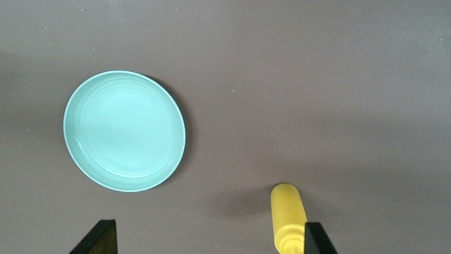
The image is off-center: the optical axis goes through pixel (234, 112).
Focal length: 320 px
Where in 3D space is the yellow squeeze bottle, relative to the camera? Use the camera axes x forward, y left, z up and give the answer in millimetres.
(413, -70, -127)
